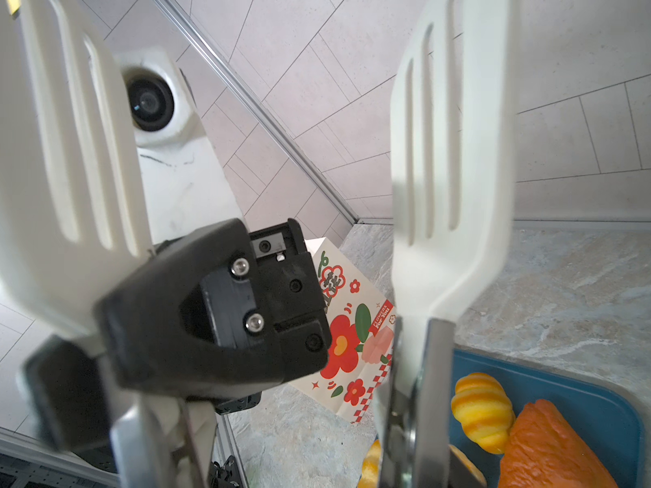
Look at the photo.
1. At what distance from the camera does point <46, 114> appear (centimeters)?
5 centimeters or so.
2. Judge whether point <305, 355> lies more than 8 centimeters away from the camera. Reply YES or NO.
YES
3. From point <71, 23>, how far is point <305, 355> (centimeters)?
They're about 12 centimeters apart.
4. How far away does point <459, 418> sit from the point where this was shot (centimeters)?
Point <459, 418> sits about 37 centimeters away.
